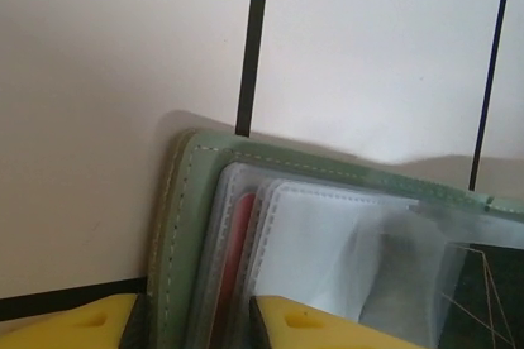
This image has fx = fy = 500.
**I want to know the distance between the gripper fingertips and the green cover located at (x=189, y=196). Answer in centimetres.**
2.3 centimetres.

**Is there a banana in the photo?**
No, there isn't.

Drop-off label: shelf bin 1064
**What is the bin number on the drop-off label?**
The bin number is 1064.

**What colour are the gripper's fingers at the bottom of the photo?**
The gripper's fingers are mostly yellow.

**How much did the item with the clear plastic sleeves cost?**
Can't tell from the photo.

